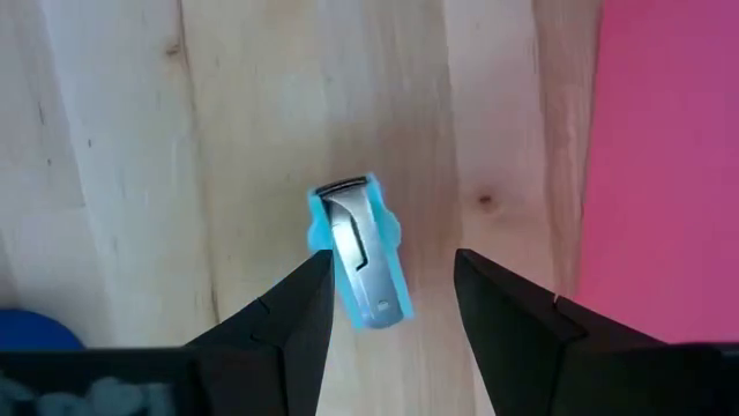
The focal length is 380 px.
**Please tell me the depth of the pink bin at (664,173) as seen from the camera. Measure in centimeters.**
The camera is 14 centimeters from the pink bin at (664,173).

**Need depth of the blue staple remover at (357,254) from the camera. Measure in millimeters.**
126 millimeters or so.

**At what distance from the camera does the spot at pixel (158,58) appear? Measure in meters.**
Maybe 0.13 meters.

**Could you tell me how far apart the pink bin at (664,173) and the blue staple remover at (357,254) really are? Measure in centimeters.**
approx 12 centimeters

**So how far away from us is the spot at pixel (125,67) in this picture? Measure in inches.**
It's about 5 inches away.

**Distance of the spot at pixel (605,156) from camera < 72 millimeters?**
Nope.

